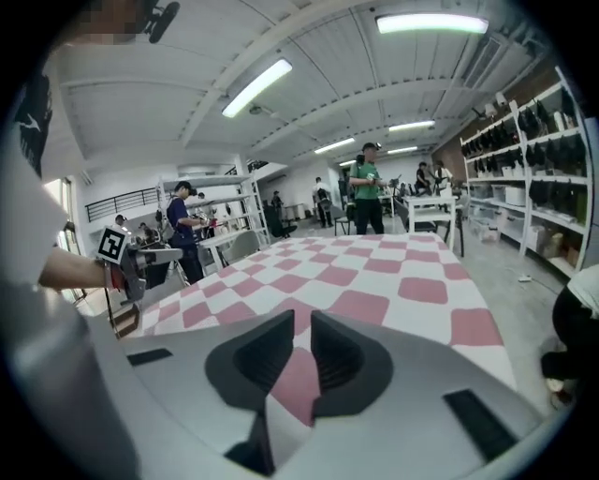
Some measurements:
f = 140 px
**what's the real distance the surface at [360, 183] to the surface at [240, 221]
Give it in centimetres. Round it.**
They're about 478 cm apart.

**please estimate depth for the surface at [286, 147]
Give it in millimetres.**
Close to 4002 mm.

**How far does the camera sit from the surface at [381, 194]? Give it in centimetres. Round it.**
438 cm, roughly.

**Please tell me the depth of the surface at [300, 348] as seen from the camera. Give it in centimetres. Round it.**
Estimated at 16 cm.

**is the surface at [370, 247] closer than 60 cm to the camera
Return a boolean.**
True

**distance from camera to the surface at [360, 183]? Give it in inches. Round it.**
Somewhere near 71 in.

